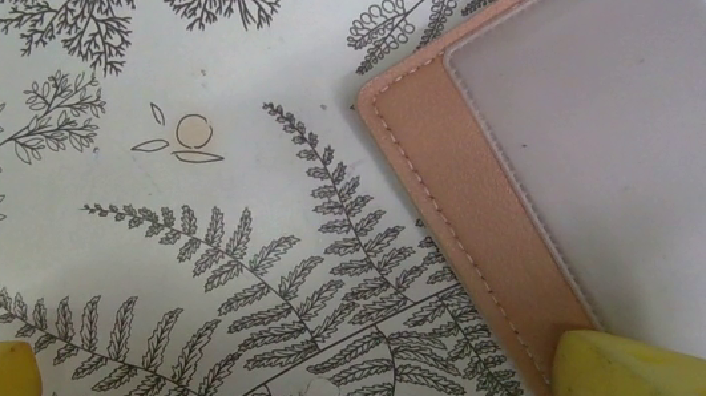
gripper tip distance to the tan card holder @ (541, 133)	2.5 in
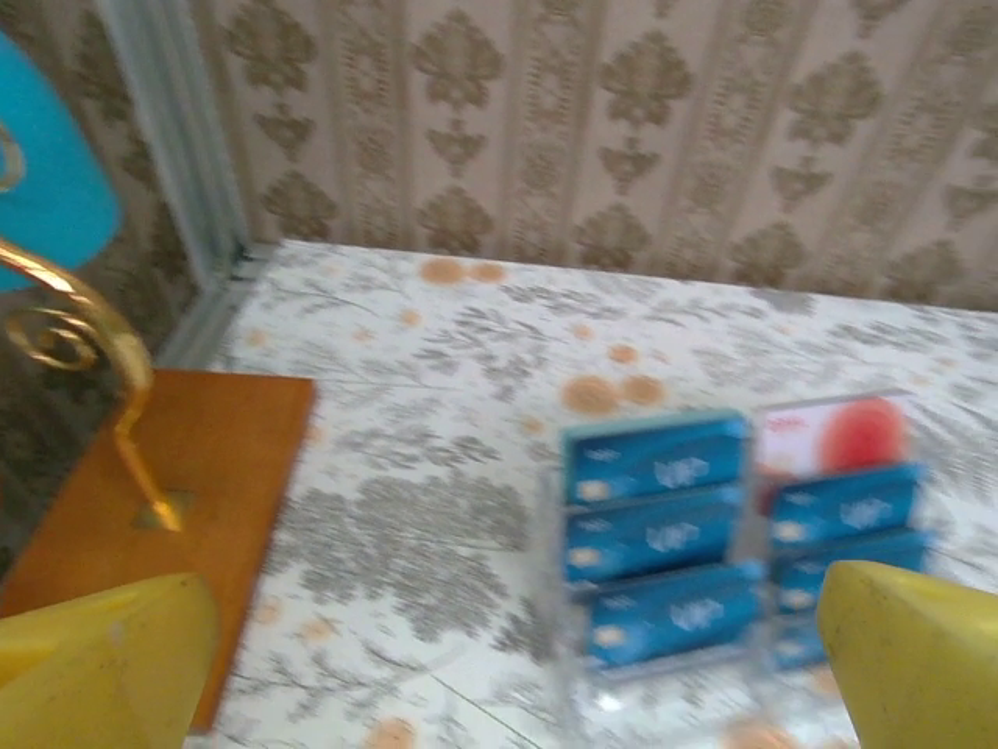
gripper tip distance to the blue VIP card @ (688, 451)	8.0 in
